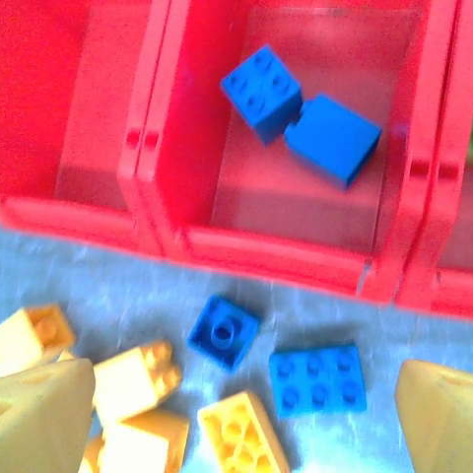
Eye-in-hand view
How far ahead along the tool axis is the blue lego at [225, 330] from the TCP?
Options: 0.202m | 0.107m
0.107m
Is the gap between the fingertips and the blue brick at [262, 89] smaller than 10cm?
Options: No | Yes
No
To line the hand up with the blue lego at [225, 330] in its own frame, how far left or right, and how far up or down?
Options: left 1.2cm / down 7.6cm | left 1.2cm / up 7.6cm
left 1.2cm / down 7.6cm
